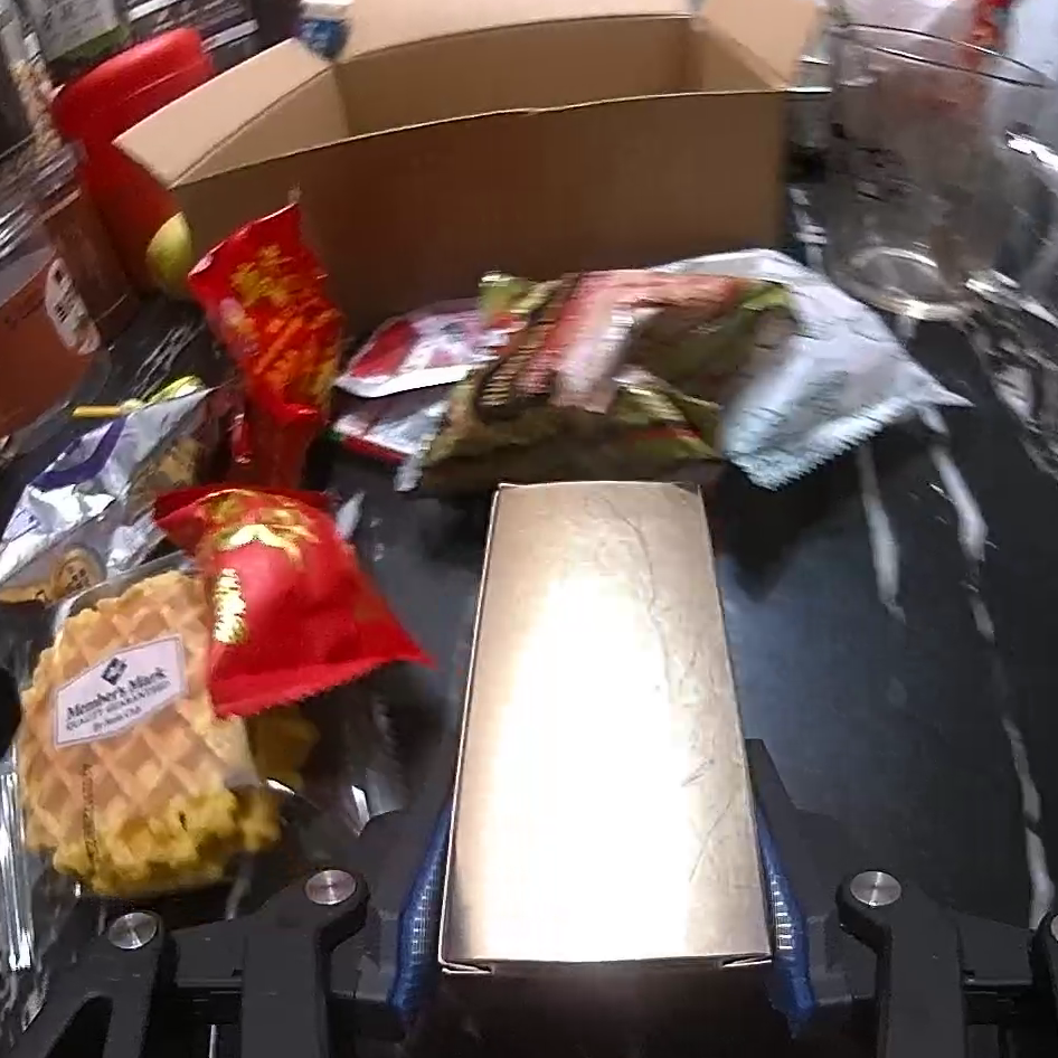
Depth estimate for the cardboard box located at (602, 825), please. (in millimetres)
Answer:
90 millimetres
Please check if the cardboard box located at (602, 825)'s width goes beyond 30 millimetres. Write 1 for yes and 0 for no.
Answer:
1
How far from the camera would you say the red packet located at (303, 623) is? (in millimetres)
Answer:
124 millimetres
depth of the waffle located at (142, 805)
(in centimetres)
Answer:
11.6 centimetres
